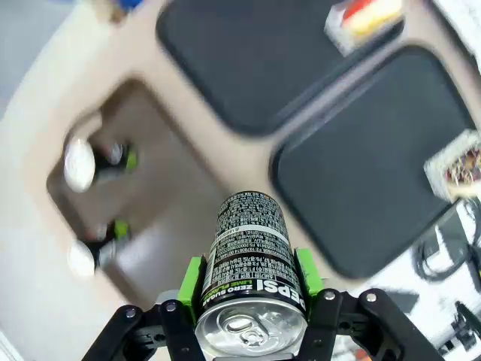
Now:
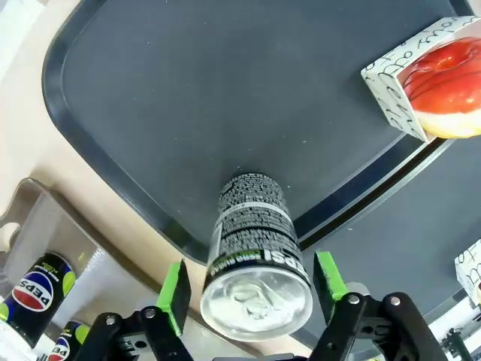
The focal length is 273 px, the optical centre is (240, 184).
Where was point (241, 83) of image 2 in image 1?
[262, 35]
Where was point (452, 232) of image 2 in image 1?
[411, 137]
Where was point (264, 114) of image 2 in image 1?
[274, 49]
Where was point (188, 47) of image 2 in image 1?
[237, 18]
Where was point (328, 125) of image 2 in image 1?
[307, 55]
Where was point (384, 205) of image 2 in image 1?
[349, 106]
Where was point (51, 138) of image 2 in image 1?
[150, 61]
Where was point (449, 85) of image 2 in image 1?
[352, 12]
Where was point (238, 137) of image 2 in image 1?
[260, 60]
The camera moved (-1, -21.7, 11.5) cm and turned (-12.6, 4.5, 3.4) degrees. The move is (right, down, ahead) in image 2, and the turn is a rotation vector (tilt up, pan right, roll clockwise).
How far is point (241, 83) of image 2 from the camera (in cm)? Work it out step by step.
Same point in image 1: (262, 35)
Lens distortion: too large to triangulate
Depth ≈ 18.5 cm
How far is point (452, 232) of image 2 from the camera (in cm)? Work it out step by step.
Same point in image 1: (411, 137)
Lens distortion: too large to triangulate
Depth ≈ 23.6 cm
